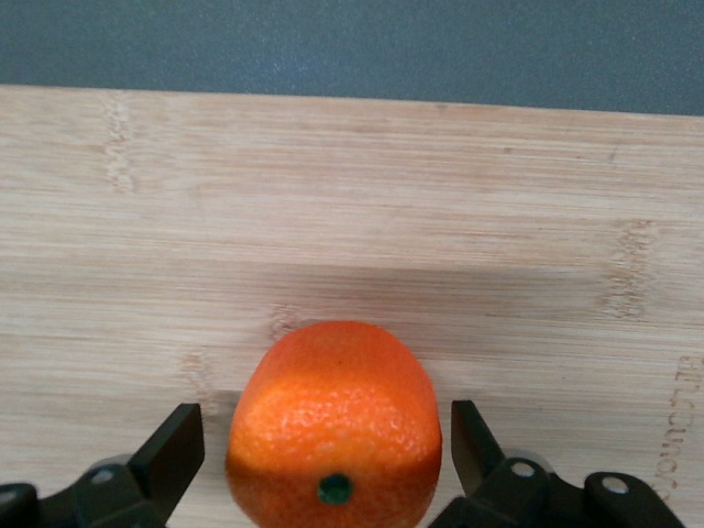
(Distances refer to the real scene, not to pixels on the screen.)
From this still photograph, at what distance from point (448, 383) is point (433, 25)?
5.13 inches

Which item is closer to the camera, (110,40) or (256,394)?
(256,394)

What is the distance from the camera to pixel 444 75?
0.500 feet

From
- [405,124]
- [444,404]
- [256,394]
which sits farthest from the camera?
[444,404]

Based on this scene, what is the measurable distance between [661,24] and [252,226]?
159 millimetres

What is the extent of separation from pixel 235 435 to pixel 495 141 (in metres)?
0.124

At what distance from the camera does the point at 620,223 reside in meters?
0.148

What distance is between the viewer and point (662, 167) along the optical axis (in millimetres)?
144

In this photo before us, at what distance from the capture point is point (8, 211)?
0.153m

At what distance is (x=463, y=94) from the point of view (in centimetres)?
15.3

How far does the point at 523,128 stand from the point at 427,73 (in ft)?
0.129

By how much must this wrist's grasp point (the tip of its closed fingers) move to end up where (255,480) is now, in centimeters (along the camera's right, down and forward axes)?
(-1.7, -0.4, -4.8)

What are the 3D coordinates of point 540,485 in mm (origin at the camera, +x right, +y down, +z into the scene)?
(43, 51, 99)

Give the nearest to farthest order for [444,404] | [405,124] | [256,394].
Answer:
1. [256,394]
2. [405,124]
3. [444,404]

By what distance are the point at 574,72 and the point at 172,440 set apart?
0.182 metres

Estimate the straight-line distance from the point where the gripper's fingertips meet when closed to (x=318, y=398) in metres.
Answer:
0.057

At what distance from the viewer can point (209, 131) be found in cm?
14.5

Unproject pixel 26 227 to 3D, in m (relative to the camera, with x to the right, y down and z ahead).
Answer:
(-0.120, -0.015, 0.154)

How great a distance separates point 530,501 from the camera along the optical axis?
94mm

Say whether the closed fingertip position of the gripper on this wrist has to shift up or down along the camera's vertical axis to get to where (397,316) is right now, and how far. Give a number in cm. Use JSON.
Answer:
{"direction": "up", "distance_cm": 4.5}

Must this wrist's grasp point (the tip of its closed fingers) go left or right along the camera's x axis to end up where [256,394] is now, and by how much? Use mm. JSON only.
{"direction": "left", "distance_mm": 18}

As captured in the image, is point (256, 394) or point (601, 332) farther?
point (601, 332)

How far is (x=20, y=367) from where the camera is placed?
167 mm

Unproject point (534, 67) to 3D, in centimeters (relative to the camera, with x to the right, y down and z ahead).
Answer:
(6.4, -7.2, 15.1)

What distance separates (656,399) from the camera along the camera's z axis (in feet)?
0.532

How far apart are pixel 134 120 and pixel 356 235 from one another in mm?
86

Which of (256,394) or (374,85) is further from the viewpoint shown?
(374,85)
